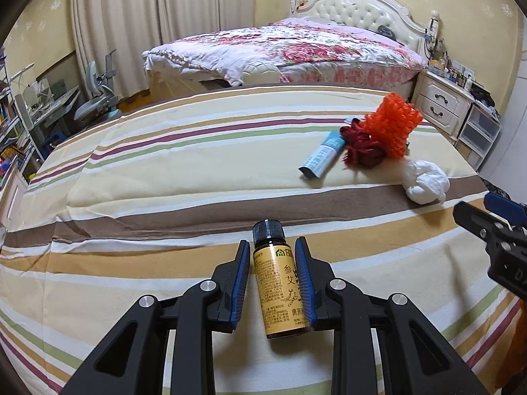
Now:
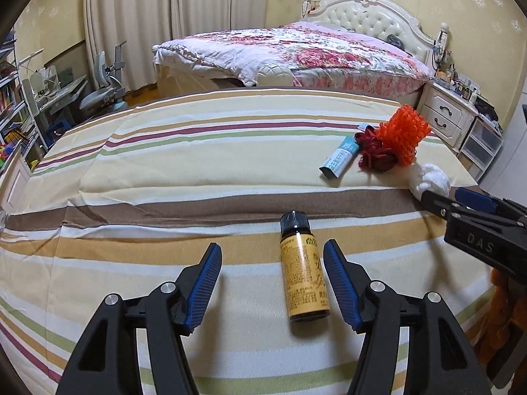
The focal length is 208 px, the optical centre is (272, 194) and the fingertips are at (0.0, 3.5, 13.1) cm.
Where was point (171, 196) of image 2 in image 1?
[149, 207]
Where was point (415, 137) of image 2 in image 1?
[404, 127]
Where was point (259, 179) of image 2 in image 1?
[235, 185]
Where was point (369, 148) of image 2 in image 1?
[355, 143]
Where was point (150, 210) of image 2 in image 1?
[129, 222]
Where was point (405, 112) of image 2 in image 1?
[390, 101]
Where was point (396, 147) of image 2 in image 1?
[384, 140]
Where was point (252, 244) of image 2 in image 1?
[225, 255]
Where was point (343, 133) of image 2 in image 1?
[328, 128]
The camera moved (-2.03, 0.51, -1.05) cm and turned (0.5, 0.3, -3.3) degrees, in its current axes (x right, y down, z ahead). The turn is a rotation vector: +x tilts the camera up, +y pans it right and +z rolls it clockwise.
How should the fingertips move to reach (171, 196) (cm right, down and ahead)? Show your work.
Match in image 1: (149, 207)
Lens distortion: too large to triangulate
Depth ≈ 16.5 cm
Right of the camera ≈ -8.7 cm
Down from the camera ≈ 0.1 cm
From the fingertips = (right, down, depth) - fingertips = (-8.7, 0.1, 16.5) - (0.0, 3.5, 13.1) = (-8.7, -3.4, 3.4) cm
Between the fingers? no
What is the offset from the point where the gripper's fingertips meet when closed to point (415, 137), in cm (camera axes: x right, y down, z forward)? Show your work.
Match in image 1: (404, 127)
Lens distortion: too large to triangulate
Depth ≈ 15.4 cm
Right of the camera ≈ 13.4 cm
Down from the camera ≈ -5.4 cm
From the fingertips = (right, down, depth) - fingertips = (13.4, -5.4, 15.4) - (0.0, 3.5, 13.1) = (13.4, -8.9, 2.3) cm
Between the fingers? no
